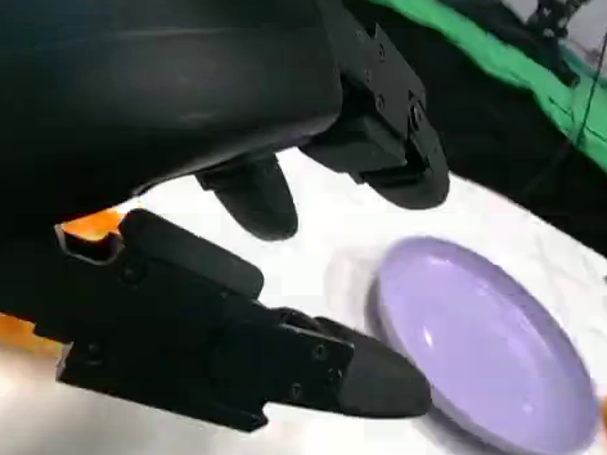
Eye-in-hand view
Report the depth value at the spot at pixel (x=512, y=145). 85.9 centimetres
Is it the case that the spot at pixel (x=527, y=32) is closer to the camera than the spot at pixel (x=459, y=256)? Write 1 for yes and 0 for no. 0
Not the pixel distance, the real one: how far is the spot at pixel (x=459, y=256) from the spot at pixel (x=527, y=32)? 97.9 centimetres
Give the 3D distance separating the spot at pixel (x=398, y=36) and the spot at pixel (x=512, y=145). 27.1 centimetres
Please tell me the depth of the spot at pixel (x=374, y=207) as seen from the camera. 48.2 centimetres
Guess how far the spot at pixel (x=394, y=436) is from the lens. 28.6 centimetres
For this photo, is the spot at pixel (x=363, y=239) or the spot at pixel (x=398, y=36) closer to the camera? the spot at pixel (x=363, y=239)
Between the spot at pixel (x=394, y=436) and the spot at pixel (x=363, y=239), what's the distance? 18.3 centimetres
